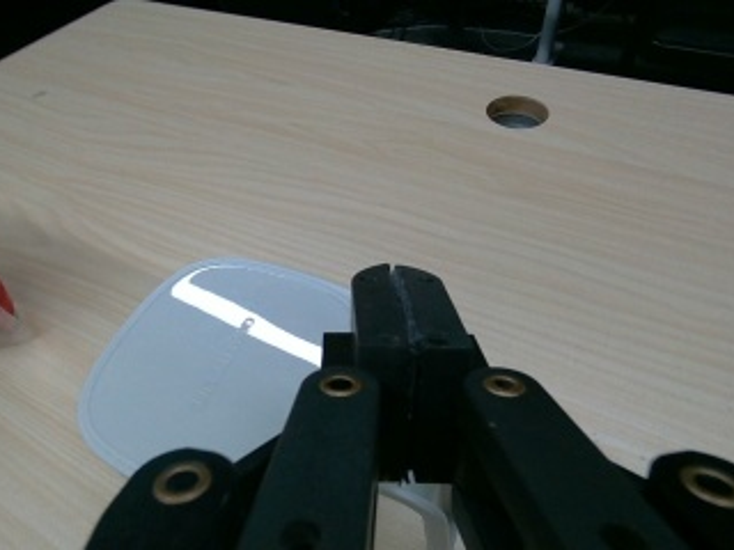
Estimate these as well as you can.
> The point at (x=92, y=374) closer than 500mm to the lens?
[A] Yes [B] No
A
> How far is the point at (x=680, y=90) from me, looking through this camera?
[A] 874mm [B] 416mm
B
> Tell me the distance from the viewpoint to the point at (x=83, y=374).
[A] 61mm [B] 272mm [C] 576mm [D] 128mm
B
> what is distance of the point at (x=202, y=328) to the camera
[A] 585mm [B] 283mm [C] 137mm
B
